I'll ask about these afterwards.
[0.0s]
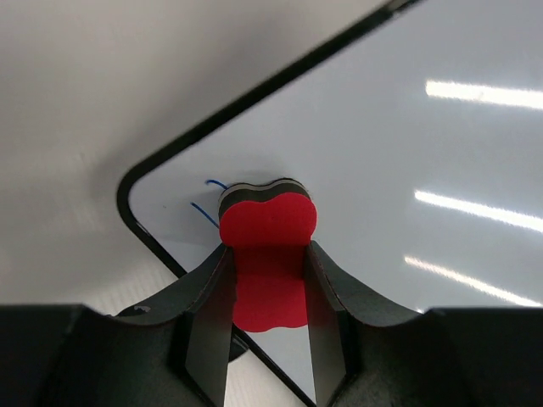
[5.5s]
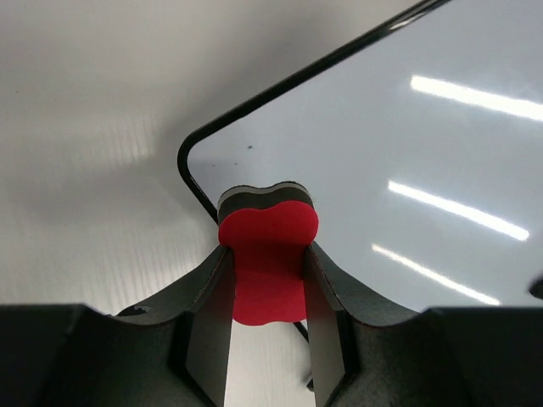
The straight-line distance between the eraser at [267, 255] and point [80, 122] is 133mm.
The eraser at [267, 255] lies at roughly 137mm from the camera.
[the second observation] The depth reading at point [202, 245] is 229mm.
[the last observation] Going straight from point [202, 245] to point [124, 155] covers 76mm.
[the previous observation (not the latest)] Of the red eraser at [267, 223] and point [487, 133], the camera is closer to the red eraser at [267, 223].
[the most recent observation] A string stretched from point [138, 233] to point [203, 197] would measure 46mm.
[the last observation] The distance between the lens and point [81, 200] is 188mm.
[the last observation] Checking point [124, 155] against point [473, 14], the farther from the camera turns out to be point [124, 155].
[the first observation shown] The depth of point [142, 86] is 165mm.
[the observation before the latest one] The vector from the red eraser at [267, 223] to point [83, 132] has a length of 99mm.
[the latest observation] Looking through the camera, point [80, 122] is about 183mm away.
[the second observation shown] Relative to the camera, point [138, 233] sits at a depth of 206mm.
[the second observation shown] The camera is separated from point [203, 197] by 219mm.
